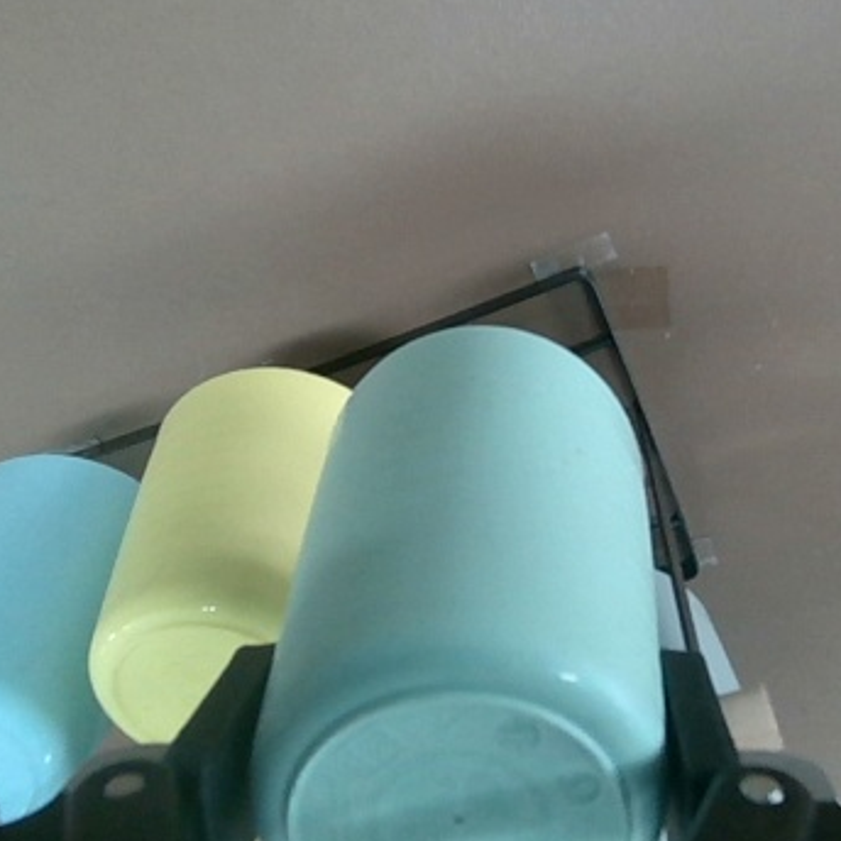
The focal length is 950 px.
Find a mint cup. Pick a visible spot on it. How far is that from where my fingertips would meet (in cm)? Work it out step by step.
Where the fingertips would meet: pixel (476, 695), depth ≈ 16.4 cm
Mint cup: pixel (463, 568), depth ≈ 13.7 cm
Forward = object depth − fingertip depth = 13.7 − 16.4 = -2.7 cm
Right of the fingertips ≈ 0.0 cm
Down from the fingertips ≈ -2.8 cm
Distance = √(forward² + right² + down²) = √((-2.7)² + 0.0² + (-2.8)²) = 3.9 cm
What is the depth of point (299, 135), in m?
0.33
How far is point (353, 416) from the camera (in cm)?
18.7
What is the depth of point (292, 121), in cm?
32.7
